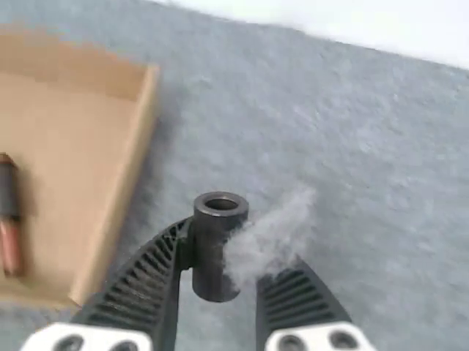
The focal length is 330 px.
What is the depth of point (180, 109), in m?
0.34
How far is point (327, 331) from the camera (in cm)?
7.7
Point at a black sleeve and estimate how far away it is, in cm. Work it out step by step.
Pixel: (214, 245)
Edges: (210, 300), (222, 192)
Size in pixels = √((222 − 210)² + (300 − 192)²) = 109 px
True size ≈ 4.1 cm
Distance from the camera = focal length × true size ÷ size in pixels = 330 × 4.1 ÷ 109 = 12.4 cm
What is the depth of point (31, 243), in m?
0.25
